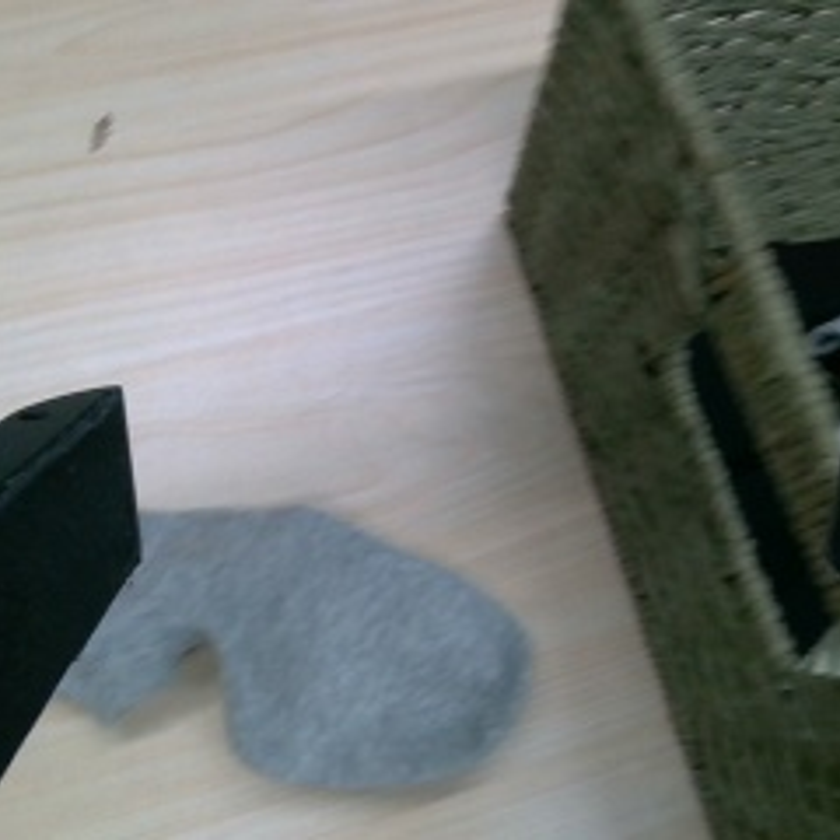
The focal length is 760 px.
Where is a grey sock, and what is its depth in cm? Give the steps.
Location: (376, 656)
Endpoints: (265, 770), (349, 529)
Apparent size = √((349 − 265)² + (770 − 529)²) = 255 px
Actual size ≈ 7.5 cm
Distance = focal length × actual size ÷ apparent size = 760 × 7.5 ÷ 255 = 22.4 cm
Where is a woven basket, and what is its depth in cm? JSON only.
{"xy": [747, 124], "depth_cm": 27.0}
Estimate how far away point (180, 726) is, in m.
0.225
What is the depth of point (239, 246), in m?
0.267
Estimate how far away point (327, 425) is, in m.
0.253
